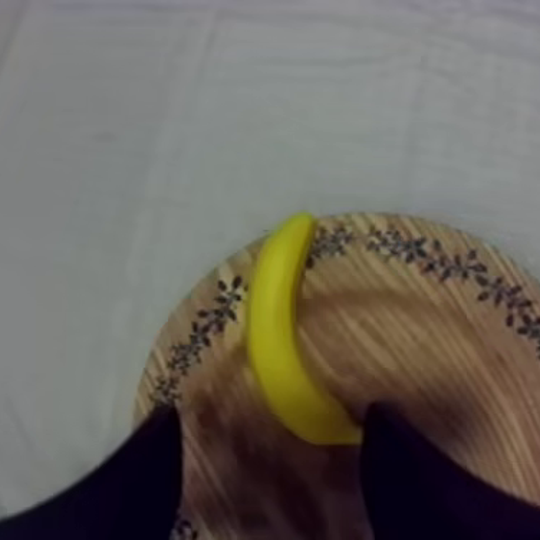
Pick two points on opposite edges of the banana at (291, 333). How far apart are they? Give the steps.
True size ≈ 13.9 cm
Opposite edges: (270, 235), (315, 444)
Apparent size = √((315 − 270)² + (444 − 235)²) = 214 px
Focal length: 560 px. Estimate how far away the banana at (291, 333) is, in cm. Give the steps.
Distance = focal length × true size ÷ apparent size = 560 × 13.9 ÷ 214 = 36.4 cm
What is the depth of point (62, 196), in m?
0.452
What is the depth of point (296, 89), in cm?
39.9
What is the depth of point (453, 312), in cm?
34.2
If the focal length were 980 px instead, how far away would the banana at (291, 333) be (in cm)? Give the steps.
Distance = focal length × true size ÷ apparent size = 980 × 13.9 ÷ 214 = 63.7 cm
